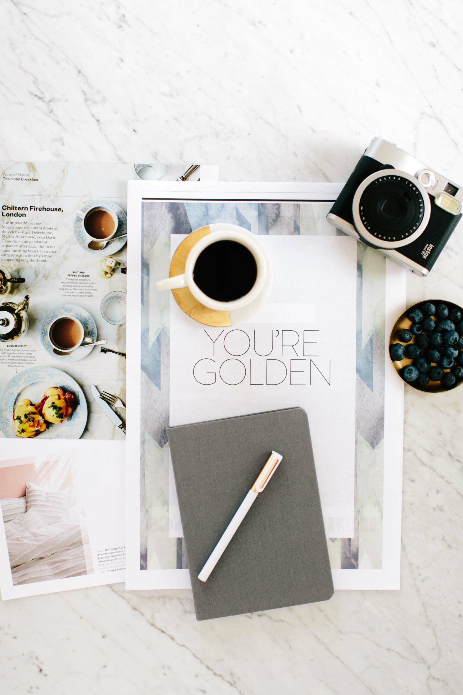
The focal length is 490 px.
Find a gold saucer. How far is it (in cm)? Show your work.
Location: (185, 291)
Opposite edges: (182, 241), (206, 325)
Size in pixels = √((206 − 182)² + (325 − 241)²) = 87 px
Actual size ≈ 8.9 cm
Distance = focal length × actual size / size in pixels = 490 × 8.9 / 87 = 50.1 cm
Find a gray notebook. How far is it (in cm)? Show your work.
Location: (267, 527)
Opposite edges: (233, 418), (269, 608)
Size in pixels = √((269 − 233)² + (608 − 418)²) = 193 px
Actual size ≈ 20.2 cm
Distance = focal length × actual size / size in pixels = 490 × 20.2 / 193 = 51.3 cm
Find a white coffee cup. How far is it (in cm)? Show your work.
Location: (193, 259)
Opposite edges: (157, 288), (264, 258)
Size in pixels = √((264 − 157)² + (288 − 258)²) = 111 px
Actual size ≈ 10.6 cm
Distance = focal length × actual size / size in pixels = 490 × 10.6 / 111 = 46.8 cm
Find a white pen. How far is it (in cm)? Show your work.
Location: (240, 514)
Opposite edges: (200, 579), (278, 454)
Size in pixels = √((278 − 200)² + (579 − 454)²) = 147 px
Actual size ≈ 15.1 cm
Distance = focal length × actual size / size in pixels = 490 × 15.1 / 147 = 50.3 cm
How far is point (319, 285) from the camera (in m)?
0.518
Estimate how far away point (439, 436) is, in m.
0.528
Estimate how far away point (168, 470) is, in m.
0.524
